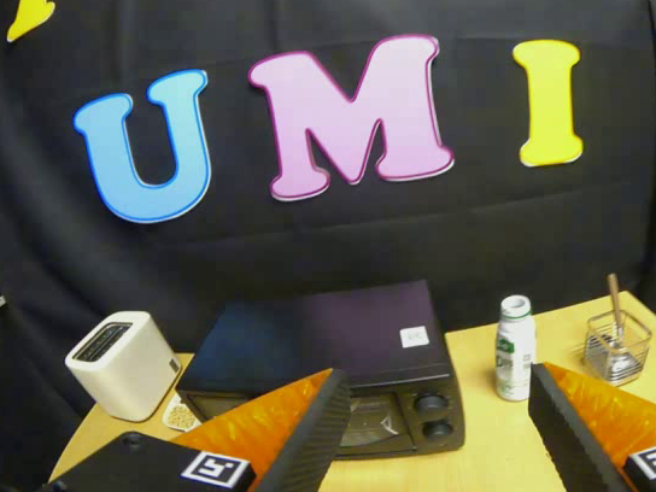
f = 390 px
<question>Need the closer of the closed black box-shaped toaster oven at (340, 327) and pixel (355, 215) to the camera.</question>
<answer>the closed black box-shaped toaster oven at (340, 327)</answer>
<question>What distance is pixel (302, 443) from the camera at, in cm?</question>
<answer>10.1 centimeters</answer>
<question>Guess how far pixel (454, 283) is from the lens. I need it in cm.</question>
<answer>87.9 centimeters</answer>
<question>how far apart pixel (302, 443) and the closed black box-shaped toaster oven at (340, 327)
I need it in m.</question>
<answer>0.410 meters</answer>
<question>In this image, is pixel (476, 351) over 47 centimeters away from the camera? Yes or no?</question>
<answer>yes</answer>
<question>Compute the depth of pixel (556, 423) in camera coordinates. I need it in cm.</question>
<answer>9.7 centimeters</answer>
